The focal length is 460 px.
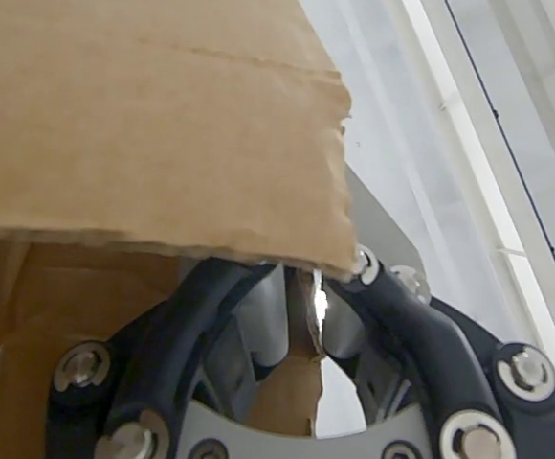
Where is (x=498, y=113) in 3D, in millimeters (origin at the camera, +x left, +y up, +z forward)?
(-2267, 1161, 4455)

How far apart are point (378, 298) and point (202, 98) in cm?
4.7

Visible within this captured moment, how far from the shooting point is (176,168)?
0.214ft

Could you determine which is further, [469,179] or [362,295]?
[469,179]

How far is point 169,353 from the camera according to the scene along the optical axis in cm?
7.7

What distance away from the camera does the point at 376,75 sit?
17.205ft

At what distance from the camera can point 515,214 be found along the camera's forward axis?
14.538 ft

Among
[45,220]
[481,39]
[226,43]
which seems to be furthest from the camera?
[481,39]

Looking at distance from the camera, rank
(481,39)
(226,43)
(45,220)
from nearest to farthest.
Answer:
(45,220)
(226,43)
(481,39)

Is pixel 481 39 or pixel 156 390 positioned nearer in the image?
pixel 156 390

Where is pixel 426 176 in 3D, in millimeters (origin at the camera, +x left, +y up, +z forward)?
(-1759, 607, 5326)

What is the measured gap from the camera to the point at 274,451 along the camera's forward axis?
0.221 ft

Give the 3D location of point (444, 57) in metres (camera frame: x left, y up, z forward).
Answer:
(-1.663, 1.687, 4.263)

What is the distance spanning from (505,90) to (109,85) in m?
5.189

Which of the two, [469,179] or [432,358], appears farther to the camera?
[469,179]

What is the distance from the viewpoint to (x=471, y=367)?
7.6 centimetres

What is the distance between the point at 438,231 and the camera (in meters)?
5.444

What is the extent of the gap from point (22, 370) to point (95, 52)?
0.219 feet

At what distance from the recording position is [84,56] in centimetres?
7.3

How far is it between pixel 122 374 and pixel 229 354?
0.020 m

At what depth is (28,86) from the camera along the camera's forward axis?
0.067 m
